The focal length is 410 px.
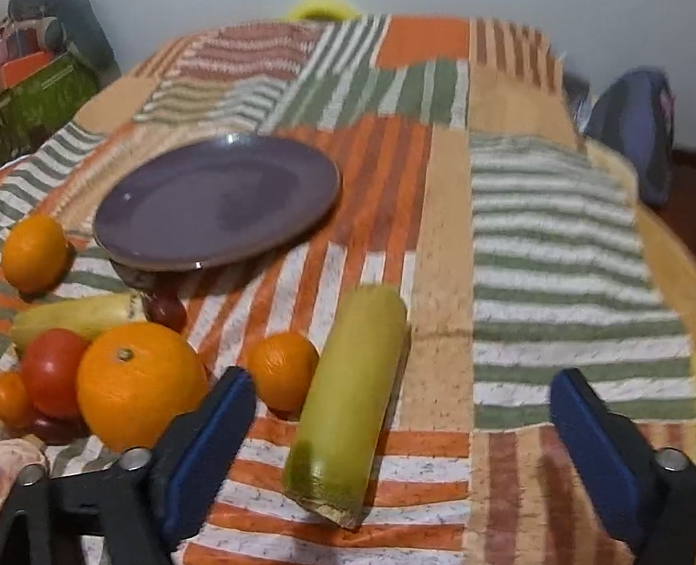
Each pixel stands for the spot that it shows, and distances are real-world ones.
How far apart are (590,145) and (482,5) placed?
999 millimetres

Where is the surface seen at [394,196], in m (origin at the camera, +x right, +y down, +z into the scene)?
(0.031, -0.059, 0.278)

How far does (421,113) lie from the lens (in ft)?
1.206

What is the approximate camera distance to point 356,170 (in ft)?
1.040

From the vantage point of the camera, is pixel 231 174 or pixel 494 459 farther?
pixel 231 174

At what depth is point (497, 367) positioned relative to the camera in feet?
0.638

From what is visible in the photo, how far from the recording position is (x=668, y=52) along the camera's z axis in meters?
0.946

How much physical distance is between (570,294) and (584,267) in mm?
27

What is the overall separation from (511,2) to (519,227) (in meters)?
1.189

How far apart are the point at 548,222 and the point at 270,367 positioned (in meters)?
0.197

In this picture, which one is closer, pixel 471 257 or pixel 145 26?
pixel 471 257

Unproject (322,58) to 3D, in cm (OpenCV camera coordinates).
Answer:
(-4.2, -30.3, 50.5)

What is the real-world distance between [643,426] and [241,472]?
19.4cm

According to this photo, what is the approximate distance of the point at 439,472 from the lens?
0.163m

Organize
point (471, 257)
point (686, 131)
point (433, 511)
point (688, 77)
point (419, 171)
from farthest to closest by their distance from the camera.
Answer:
point (686, 131) > point (688, 77) > point (419, 171) > point (471, 257) > point (433, 511)

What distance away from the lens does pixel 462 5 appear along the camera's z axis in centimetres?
105.0

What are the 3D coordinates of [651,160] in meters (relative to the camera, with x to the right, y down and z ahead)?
(0.913, -0.370, 0.975)

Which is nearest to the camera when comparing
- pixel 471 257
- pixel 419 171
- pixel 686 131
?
pixel 471 257

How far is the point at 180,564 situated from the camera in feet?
0.449

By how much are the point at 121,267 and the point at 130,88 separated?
37.6cm

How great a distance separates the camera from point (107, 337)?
0.172m

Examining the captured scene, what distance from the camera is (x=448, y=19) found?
0.491 m
